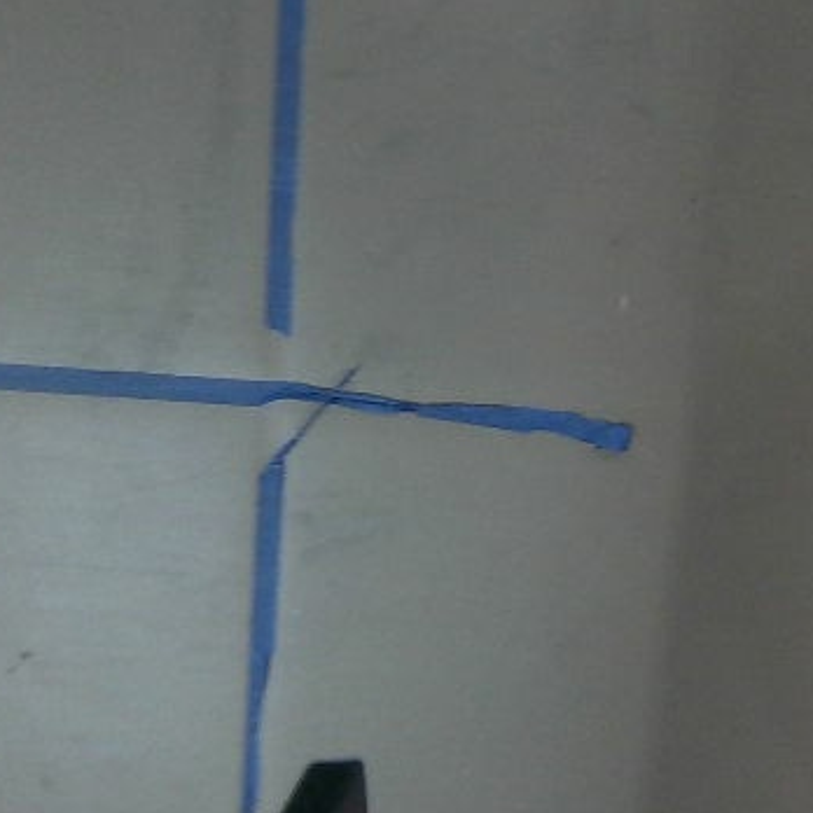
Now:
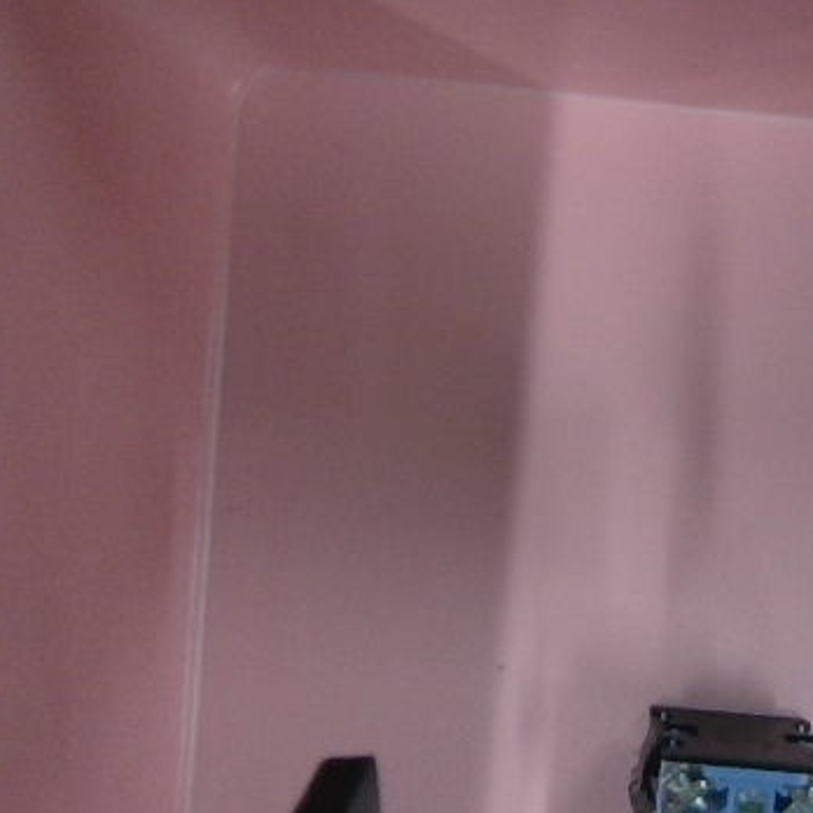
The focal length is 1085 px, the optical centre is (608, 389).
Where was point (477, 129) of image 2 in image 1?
out of view
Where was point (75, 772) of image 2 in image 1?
out of view
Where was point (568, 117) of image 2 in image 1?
out of view
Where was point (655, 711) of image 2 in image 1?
out of view
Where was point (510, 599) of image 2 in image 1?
out of view
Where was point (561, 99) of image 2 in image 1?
out of view
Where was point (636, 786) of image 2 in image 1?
out of view
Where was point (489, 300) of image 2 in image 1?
out of view
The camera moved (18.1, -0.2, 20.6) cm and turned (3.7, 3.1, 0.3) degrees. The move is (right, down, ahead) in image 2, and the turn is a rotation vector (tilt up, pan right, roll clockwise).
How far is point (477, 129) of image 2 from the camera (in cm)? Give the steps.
Match in image 1: out of view, so can't triangulate
Estimated depth ≈ 20.8 cm
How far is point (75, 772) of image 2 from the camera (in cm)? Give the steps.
Match in image 1: out of view, so can't triangulate
Estimated depth ≈ 17.3 cm
